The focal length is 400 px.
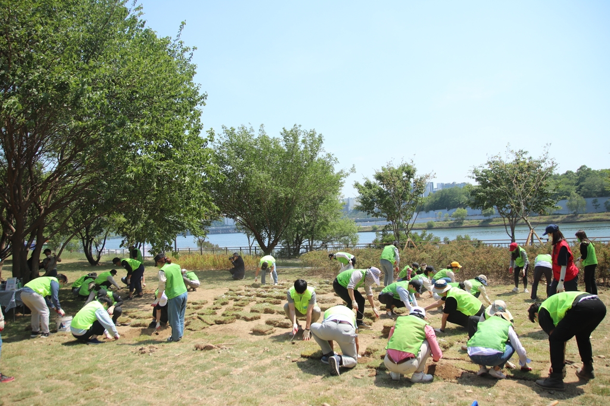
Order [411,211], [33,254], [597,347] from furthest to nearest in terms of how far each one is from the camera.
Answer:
[411,211]
[33,254]
[597,347]

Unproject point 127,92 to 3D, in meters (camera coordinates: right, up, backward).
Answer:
(-4.90, 3.05, -11.10)

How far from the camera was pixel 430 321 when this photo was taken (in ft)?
28.4

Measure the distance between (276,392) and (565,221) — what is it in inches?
1934

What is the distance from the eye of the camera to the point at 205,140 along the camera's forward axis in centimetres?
1427

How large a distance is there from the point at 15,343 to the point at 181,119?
7.58 meters

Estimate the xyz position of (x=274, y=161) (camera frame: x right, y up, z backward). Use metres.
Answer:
(-1.82, 2.49, -23.83)

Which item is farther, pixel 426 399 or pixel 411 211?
pixel 411 211

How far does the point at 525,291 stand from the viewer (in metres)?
11.4

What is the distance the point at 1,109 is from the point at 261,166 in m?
14.8

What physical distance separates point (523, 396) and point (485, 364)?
20.9 inches

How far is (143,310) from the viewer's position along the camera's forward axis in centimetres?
1102

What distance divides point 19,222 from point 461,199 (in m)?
49.6

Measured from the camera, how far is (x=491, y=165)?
85.9 feet

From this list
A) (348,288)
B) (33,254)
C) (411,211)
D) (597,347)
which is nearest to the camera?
(597,347)

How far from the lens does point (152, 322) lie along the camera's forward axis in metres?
8.84

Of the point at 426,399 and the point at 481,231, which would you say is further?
the point at 481,231

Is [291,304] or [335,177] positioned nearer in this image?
[291,304]

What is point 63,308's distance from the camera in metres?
11.4

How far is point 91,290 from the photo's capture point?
10.6 metres

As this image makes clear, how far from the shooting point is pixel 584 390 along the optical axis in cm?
473

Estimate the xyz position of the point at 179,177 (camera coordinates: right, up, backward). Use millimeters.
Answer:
(-3624, 749, -11633)

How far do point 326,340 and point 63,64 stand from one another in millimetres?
9311
